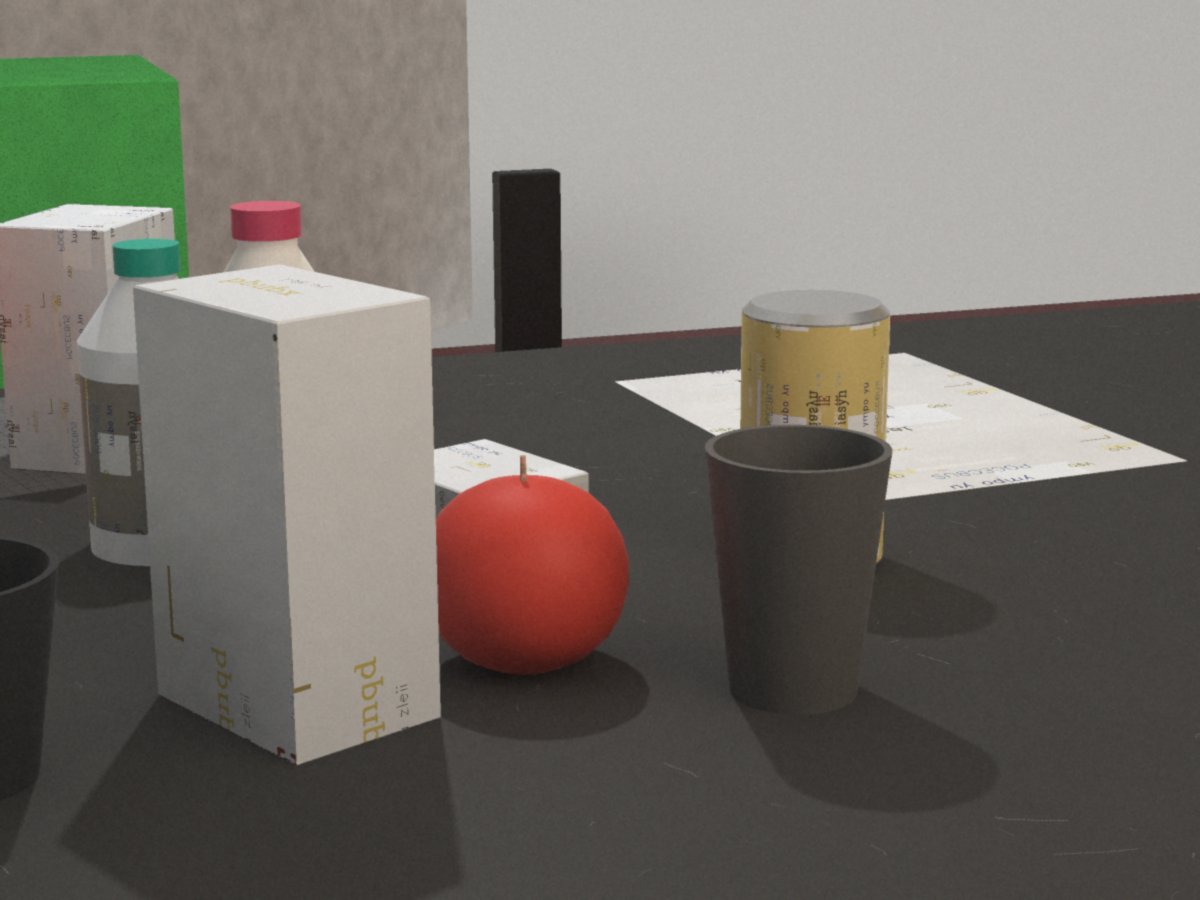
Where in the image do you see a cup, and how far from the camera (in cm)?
(796, 559), 76.8 cm

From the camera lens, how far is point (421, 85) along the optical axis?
5898 mm

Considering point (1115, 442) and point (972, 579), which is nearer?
point (972, 579)

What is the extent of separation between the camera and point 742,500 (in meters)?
0.769

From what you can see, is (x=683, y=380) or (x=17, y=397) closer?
(x=17, y=397)

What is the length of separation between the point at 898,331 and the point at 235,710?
799 millimetres

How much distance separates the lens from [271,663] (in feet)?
2.447

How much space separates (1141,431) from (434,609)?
56.6cm

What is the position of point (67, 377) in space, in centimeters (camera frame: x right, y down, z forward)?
(-28.0, -3.8, 110.5)

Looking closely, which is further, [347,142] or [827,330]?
[347,142]

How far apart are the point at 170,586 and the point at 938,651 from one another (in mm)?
308

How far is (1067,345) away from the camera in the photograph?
142.4 centimetres

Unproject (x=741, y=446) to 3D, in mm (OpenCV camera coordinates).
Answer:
(55, -1, 815)

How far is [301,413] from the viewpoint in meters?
0.718

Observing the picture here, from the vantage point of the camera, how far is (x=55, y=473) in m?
1.121

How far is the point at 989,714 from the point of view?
791mm

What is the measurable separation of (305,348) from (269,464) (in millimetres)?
43

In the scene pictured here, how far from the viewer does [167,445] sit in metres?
0.772
